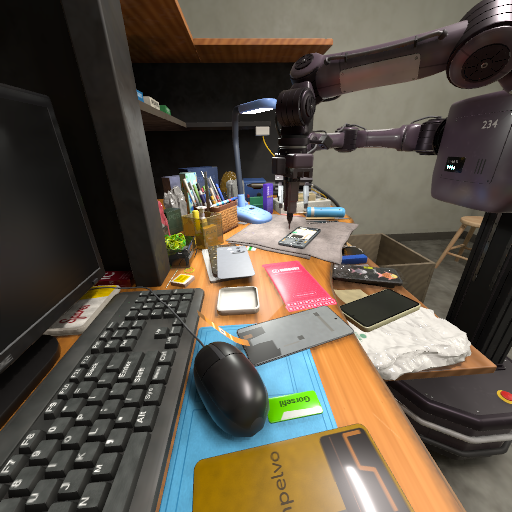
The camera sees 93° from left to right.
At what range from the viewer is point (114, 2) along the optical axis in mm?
335

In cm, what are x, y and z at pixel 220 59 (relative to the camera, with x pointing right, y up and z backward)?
(-15.5, 85.9, -104.5)

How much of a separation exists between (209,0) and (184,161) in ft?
5.022

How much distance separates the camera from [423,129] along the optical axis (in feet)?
2.616

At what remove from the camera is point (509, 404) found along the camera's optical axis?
74.5cm

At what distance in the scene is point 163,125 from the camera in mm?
910

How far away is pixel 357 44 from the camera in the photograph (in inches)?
77.32

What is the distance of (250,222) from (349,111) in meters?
1.977

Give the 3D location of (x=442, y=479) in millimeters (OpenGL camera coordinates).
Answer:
(150, -179, -192)

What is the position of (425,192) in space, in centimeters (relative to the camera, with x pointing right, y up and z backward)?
(178.3, 66.8, -251.6)

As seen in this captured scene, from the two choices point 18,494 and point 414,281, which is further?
point 414,281

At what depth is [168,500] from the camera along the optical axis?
182mm

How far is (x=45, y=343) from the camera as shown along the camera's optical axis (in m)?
0.322

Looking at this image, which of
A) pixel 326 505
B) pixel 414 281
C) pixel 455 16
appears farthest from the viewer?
pixel 455 16

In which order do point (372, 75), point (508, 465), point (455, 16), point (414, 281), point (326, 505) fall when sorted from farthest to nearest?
point (455, 16), point (414, 281), point (508, 465), point (372, 75), point (326, 505)

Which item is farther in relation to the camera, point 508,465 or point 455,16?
point 455,16

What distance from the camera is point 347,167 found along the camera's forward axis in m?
2.359

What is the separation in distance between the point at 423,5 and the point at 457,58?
8.136ft

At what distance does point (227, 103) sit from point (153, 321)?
45.17 inches

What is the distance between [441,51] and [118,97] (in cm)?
50.1

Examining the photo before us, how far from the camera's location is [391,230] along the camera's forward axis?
8.757 ft

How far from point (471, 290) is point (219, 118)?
1275 mm
